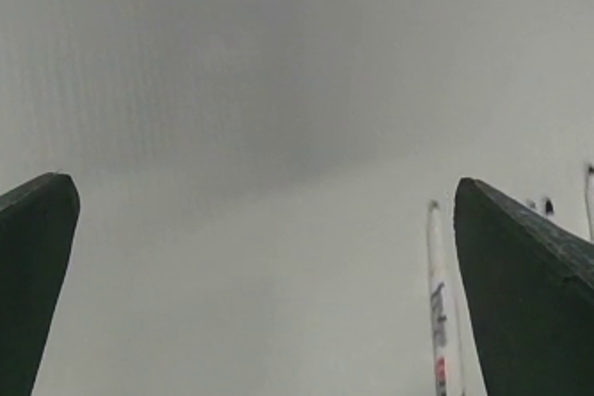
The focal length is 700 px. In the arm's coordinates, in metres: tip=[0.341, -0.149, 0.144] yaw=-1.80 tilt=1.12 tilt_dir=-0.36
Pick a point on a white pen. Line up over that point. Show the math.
White pen: at (443, 304)
Spot straight below the gripper: (212, 231)
Error right in the picture ≈ 0.098 m
Error up in the picture ≈ -0.027 m
Picture right, in the arm's axes = (cos(yaw), sin(yaw)) = (cos(-1.80), sin(-1.80)) = (-0.227, -0.974)
Picture up, in the arm's axes = (-sin(yaw), cos(yaw)) = (0.974, -0.227)
Move = error right · picture right + error up · picture up = 0.098 · (-0.227, -0.974) + (-0.027) · (0.974, -0.227) = (-0.049, -0.089) m
Goal = tip + move = (0.341, -0.149) + (-0.049, -0.089) = (0.292, -0.238) m
Distance to move = √((-0.049)² + (-0.089)²) = 0.102 m
Lined up already (within 0.02 m)? 0.102 ≥ 0.02, so no
